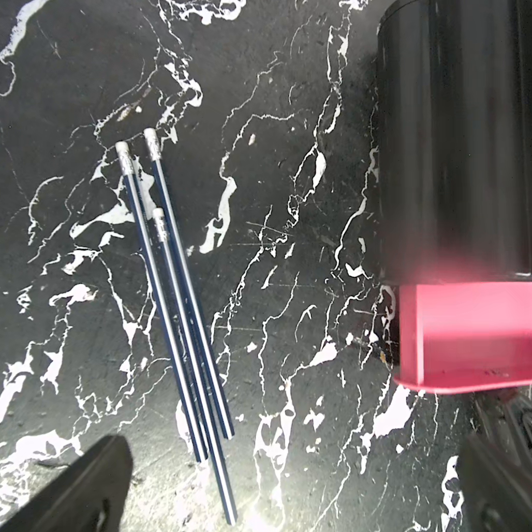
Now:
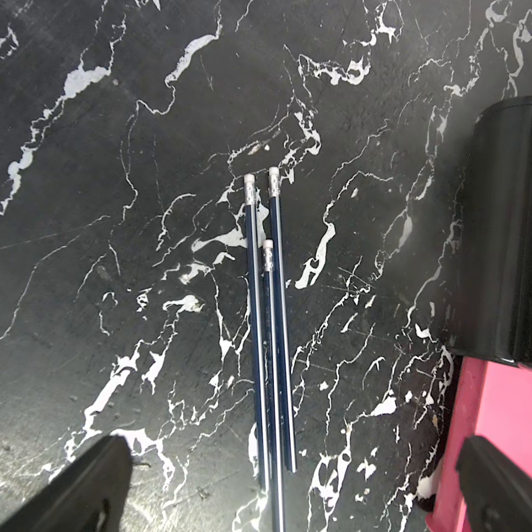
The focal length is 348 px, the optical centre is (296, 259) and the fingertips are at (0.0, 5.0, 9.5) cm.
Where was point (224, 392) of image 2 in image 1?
[139, 376]
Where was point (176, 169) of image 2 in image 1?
[34, 153]
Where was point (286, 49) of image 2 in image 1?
out of view
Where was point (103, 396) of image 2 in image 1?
out of view
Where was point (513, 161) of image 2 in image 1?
[412, 66]
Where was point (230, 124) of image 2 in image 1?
[89, 91]
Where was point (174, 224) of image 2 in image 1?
[43, 213]
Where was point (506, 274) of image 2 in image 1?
[424, 193]
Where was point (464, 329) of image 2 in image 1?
[388, 258]
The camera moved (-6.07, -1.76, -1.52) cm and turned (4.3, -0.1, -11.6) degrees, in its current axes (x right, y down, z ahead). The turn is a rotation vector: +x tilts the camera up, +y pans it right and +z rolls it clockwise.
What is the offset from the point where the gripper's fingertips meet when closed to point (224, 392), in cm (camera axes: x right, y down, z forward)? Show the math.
Same point in image 1: (139, 376)
Lens distortion: small
Corrected for the turn = (139, 376) rotated by (-4.3, 0.1, 11.6) degrees = (112, 370)
Shift in x = 112 − 224 = -112 px
Pixels from centre = 112 − 296 = -184 px
Depth = (focal length × move right − pixels from centre × move ahead) / shift = (348 × (-6.07) − (-184) × (-1.52)) / (-112) = (-2112.36 − 279.68) / (-112) = -2392.04 / (-112) = 21.4 cm
Right of the camera ≈ -4.4 cm
Down from the camera ≈ 7.7 cm
From the fingertips = (right, down, depth) − fingertips = (-4.4, 7.7, 21.4) − (0.0, 5.0, 9.5) = (-4.4, 2.7, 11.9) cm
Between the fingers? no
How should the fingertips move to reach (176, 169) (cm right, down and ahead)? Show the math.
Same point in image 1: (34, 153)
Lens distortion: small
Corrected for the turn = (34, 153) rotated by (-4.3, 0.1, 11.6) degrees = (65, 132)
Shift in x = 65 − 176 = -111 px
Pixels from centre = 65 − 296 = -231 px
Depth = (focal length × move right − pixels from centre × move ahead) / shift = (348 × (-6.07) − (-231) × (-1.52)) / (-111) = (-2112.36 − 351.12) / (-111) = -2463.48 / (-111) = 22.2 cm
Right of the camera ≈ -7.6 cm
Down from the camera ≈ -5.4 cm
From the fingertips = (right, down, depth) − fingertips = (-7.6, -5.4, 22.2) − (0.0, 5.0, 9.5) = (-7.6, -10.4, 12.7) cm
Between the fingers? no
